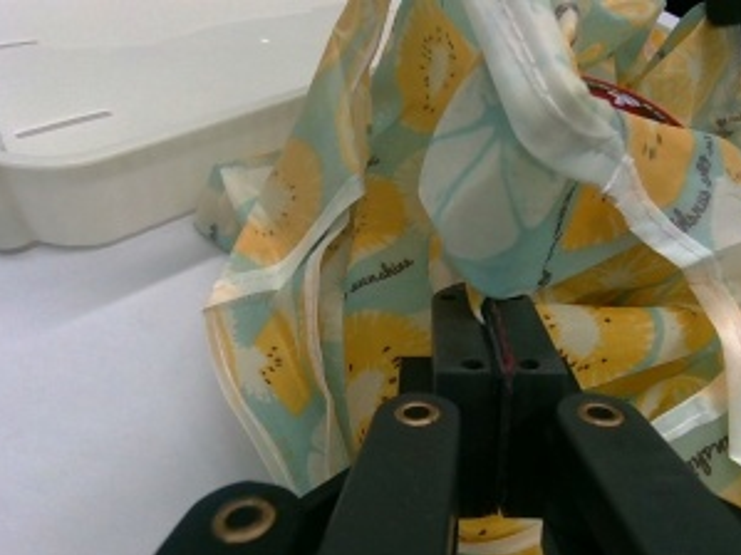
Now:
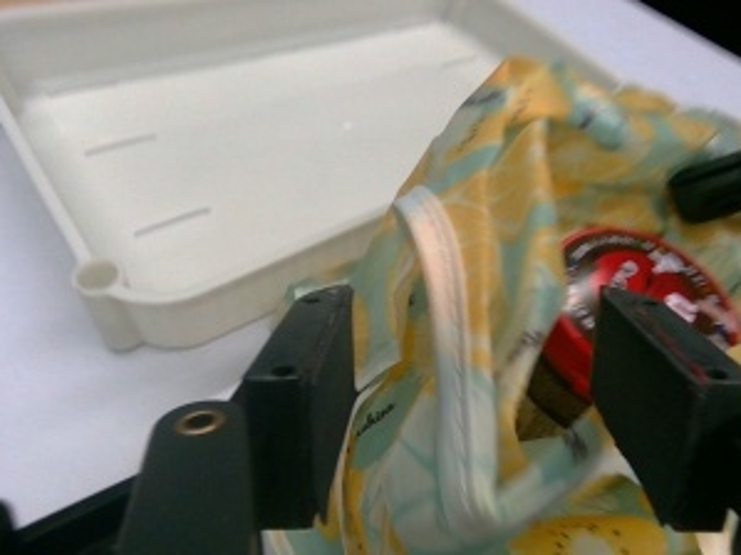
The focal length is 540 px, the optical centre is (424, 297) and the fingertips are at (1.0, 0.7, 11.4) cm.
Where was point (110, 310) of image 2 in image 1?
out of view
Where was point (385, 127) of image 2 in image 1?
[305, 41]
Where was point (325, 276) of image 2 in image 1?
[255, 160]
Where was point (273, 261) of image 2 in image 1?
[196, 129]
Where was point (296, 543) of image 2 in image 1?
[256, 407]
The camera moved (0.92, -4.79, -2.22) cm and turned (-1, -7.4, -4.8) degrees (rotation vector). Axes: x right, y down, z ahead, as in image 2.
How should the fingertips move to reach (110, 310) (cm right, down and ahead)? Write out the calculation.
Match in image 1: out of view, so can't triangulate
Estimated depth ≈ 18.6 cm
Right of the camera = (x - centre x) × depth / focal length = (110 - 424) × 18.6 / 540 = -10.8 cm
Down from the camera = (y - centre y) × depth / focal length = (310 - 297) × 18.6 / 540 = 0.4 cm
From the fingertips = (right, down, depth) - fingertips = (-10.8, 0.4, 18.6) - (1.0, 0.7, 11.4) = (-11.8, -0.3, 7.2) cm
Between the fingers? no
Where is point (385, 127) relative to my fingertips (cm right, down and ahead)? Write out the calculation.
Match in image 1: (305, 41)
Lens distortion: small
Corrected for the turn = (305, 41) rotated by (1, 7.4, 4.8) degrees = (398, 28)
Disparity in y = 28 - 127 = -99 px
Pixels from centre = 28 - 297 = -269 px
Depth = (focal length × move down - pixels from centre × move ahead) / disparity = (540 × (-4.79) - (-269) × (-2.22)) / (-99) = (-2586.6 - 597.18) / (-99) = -3183.78 / (-99) = 32.2 cm
Right of the camera = (x - centre x) × depth / focal length = (385 - 424) × 32.2 / 540 = -2.3 cm
Down from the camera = (y - centre y) × depth / focal length = (127 - 297) × 32.2 / 540 = -10.1 cm
From the fingertips = (right, down, depth) - fingertips = (-2.3, -10.1, 32.2) - (1.0, 0.7, 11.4) = (-3.3, -10.8, 20.8) cm
Between the fingers? no
